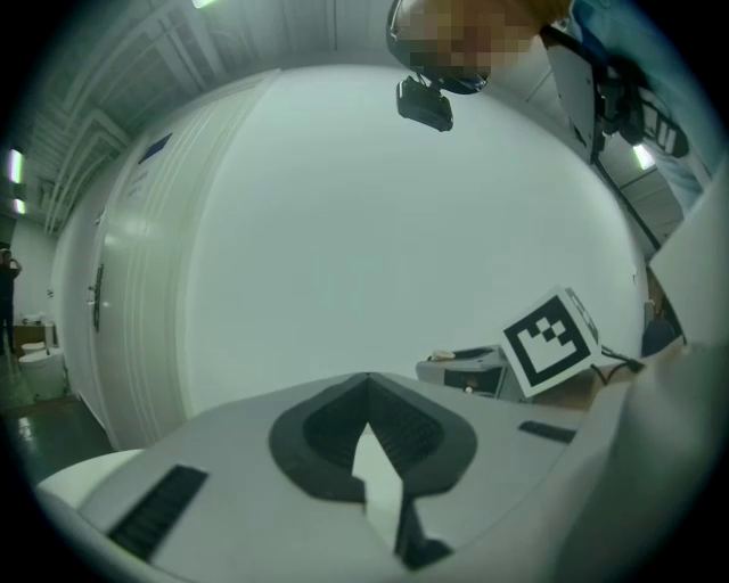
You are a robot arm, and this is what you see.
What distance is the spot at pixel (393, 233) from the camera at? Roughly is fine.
30 cm, roughly.
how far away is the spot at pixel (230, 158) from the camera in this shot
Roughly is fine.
Its depth is about 31 cm.
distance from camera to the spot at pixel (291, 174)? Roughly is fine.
The depth is 31 cm.
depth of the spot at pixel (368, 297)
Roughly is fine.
The spot at pixel (368, 297) sits about 31 cm away.
